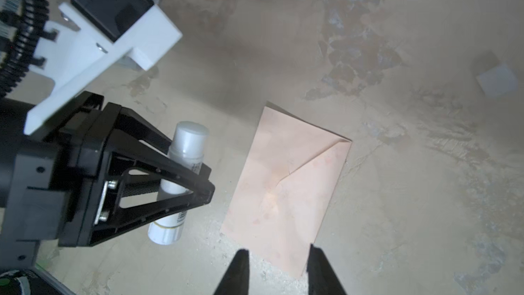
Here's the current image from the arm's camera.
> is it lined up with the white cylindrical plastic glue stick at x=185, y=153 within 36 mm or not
No
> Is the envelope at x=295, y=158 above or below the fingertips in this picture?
Above
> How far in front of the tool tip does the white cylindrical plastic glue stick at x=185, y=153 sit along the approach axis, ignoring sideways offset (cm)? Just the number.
8.4
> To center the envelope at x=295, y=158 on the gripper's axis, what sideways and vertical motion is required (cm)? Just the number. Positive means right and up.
(2.3, -7.1)
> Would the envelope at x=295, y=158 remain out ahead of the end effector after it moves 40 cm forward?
No
